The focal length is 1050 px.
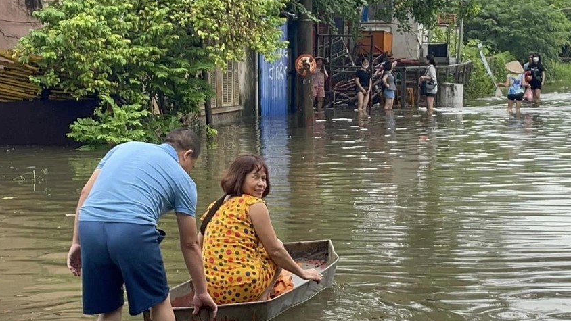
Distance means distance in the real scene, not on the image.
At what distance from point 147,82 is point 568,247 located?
11.8 meters

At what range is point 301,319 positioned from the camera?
281 inches

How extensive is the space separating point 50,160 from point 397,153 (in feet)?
19.6

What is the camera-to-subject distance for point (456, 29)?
51.1 metres

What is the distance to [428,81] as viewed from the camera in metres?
32.9

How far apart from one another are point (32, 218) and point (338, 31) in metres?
26.6

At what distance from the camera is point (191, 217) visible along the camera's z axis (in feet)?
20.0

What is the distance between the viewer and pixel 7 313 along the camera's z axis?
7216 mm

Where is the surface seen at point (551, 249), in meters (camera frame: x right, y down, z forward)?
(2.34, 0.78, 9.27)

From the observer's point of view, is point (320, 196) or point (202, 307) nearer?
point (202, 307)

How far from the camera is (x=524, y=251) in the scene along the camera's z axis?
9.19 m

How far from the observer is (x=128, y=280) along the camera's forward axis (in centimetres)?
584

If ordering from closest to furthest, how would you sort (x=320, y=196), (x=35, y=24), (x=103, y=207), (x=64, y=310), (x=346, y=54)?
(x=103, y=207), (x=64, y=310), (x=320, y=196), (x=35, y=24), (x=346, y=54)

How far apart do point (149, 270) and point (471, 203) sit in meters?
6.98

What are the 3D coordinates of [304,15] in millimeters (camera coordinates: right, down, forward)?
(500, -3777, 27437)

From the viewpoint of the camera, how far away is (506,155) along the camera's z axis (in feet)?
58.6

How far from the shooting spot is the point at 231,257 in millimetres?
6991

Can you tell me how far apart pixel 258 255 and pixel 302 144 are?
1372cm

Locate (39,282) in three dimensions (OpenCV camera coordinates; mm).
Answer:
(-1907, 949, 8121)

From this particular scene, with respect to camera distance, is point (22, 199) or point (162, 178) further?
point (22, 199)

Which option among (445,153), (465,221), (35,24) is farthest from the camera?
(35,24)

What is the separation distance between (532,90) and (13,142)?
21.1 meters

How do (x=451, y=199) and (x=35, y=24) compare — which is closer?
(x=451, y=199)
